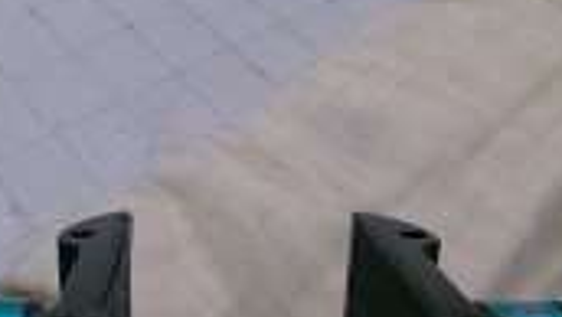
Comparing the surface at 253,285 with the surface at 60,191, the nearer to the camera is the surface at 253,285.
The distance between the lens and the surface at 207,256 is 11.9cm.
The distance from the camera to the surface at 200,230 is 12.5cm.
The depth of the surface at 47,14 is 20.8cm.
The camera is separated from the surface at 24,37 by 20.0cm.
